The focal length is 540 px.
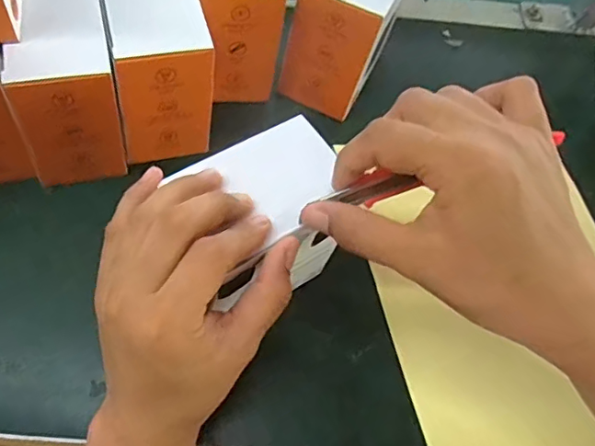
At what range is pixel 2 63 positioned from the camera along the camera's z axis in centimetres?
29.7

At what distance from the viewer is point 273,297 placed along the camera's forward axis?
0.885 ft

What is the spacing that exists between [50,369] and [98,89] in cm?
17.8

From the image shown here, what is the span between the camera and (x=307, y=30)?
15.85 inches

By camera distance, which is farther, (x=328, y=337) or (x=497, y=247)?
(x=328, y=337)

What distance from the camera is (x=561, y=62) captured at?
0.56m

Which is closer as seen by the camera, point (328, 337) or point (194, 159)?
point (328, 337)

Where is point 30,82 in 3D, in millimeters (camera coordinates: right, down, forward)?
(-156, -82, 298)

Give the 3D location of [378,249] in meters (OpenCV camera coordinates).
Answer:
(0.037, 0.012, 0.260)

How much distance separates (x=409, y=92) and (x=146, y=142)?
0.665 ft

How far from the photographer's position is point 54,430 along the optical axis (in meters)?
0.31

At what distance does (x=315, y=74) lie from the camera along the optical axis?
436 millimetres

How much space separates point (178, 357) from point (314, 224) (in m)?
0.09

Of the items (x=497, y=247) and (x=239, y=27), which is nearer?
(x=497, y=247)

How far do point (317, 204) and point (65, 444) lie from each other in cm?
21.2

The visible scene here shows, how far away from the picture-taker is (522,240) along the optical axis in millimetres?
239

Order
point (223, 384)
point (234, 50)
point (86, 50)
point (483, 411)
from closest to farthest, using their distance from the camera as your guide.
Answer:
point (223, 384)
point (86, 50)
point (483, 411)
point (234, 50)

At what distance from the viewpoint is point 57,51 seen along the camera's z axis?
1.021 feet

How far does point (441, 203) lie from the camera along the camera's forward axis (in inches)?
9.74

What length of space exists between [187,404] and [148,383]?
0.03 meters

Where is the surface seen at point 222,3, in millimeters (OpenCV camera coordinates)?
(-52, -149, 362)

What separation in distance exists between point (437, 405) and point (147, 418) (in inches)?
7.84

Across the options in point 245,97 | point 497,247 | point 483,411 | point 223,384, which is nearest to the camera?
point 497,247
